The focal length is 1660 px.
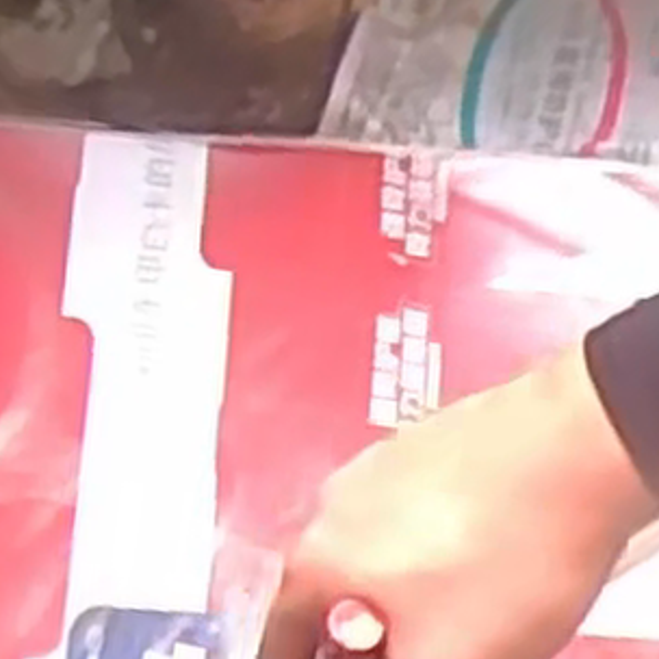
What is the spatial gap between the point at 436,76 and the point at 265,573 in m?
0.240

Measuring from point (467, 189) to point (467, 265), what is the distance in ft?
0.115

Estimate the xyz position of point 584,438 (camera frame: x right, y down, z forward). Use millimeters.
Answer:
(64, 28, 419)

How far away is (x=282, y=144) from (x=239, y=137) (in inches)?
0.83

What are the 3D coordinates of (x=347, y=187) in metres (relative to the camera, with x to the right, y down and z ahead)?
(0.008, -0.063, 0.746)

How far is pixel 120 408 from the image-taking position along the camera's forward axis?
2.338ft

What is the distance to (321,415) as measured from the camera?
71.6 centimetres

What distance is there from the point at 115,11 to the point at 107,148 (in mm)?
64

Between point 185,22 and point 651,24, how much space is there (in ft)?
0.726

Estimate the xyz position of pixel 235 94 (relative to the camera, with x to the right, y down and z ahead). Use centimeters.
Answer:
(-4.4, -10.9, 77.6)

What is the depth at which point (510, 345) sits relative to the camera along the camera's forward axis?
732mm

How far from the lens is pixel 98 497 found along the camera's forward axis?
697 mm

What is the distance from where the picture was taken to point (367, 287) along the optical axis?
73.5cm

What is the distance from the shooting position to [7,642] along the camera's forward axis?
2.241 feet

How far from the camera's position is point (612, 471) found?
41.5cm

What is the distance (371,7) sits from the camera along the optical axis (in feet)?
2.470

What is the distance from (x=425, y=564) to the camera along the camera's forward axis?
1.413 ft

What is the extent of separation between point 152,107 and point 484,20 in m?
0.159
